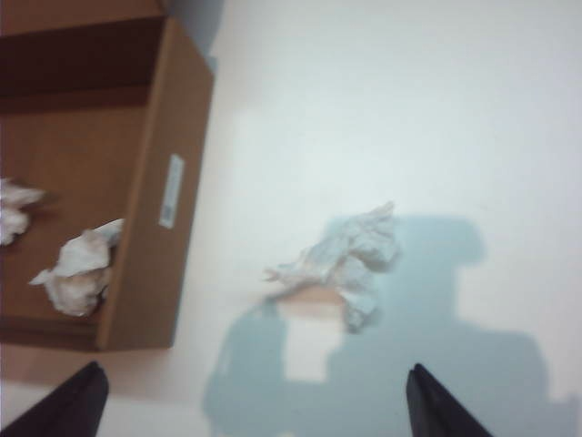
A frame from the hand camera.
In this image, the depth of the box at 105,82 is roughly 12.0in.
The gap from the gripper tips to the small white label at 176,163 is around 6.9in.
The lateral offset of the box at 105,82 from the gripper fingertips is 5.3in to the left.
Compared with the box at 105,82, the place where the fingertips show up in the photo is lower.
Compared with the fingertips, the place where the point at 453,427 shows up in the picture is lower.
